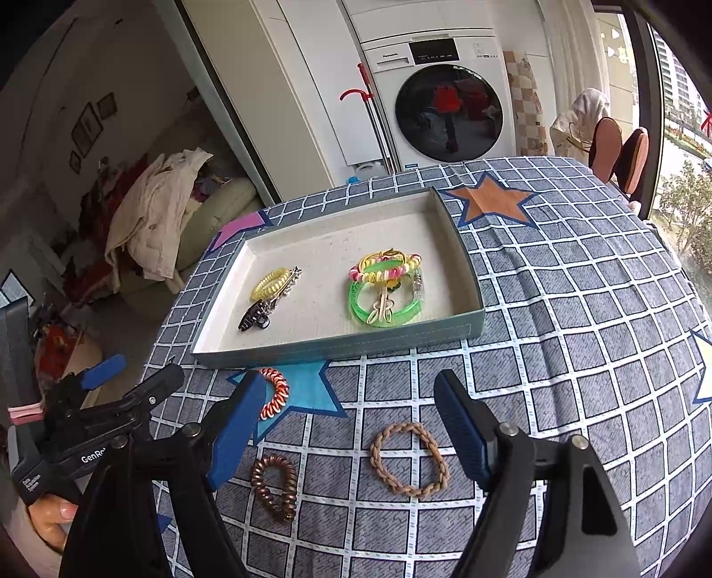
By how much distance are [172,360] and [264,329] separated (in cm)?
16.9

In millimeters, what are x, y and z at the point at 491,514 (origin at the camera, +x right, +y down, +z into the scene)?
(32, 48, 42)

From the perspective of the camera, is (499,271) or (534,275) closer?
(534,275)

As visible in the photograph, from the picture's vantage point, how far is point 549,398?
6.02 inches

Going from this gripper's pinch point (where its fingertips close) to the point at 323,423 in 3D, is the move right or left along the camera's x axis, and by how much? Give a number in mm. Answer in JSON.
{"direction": "left", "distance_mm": 21}

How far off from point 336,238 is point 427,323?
214 mm

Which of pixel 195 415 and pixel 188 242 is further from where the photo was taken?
pixel 188 242

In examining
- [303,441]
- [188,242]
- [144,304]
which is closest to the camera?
[303,441]

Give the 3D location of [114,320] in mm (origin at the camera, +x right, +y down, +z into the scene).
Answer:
(-1632, 115, 1387)

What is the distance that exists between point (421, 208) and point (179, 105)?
2.268m

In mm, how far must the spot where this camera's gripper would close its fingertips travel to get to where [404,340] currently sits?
95

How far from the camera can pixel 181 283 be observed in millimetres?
1054

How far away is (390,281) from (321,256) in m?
0.122

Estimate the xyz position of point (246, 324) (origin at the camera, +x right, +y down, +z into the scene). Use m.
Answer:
(-0.117, 0.024, 0.299)

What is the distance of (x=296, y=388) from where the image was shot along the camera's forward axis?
0.235m

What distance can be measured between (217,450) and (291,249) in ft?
1.134

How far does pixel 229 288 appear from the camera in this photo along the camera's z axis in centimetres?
34.9

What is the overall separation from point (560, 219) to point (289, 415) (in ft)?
1.243

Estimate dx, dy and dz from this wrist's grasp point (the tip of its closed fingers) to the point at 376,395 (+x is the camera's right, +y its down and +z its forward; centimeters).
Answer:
(2.1, 3.5, 7.8)

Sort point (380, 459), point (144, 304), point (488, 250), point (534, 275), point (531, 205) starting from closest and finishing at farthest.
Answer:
1. point (380, 459)
2. point (534, 275)
3. point (488, 250)
4. point (531, 205)
5. point (144, 304)

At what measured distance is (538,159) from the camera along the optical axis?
1.165ft

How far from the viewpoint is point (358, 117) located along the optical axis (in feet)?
3.517

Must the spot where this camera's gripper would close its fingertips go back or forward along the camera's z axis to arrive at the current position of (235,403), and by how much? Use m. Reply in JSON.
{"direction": "back", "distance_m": 0.041}

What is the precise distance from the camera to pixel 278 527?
152 mm

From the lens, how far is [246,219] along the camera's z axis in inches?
21.29

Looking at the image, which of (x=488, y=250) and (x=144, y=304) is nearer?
(x=488, y=250)

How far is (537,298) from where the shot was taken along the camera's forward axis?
20.5 cm
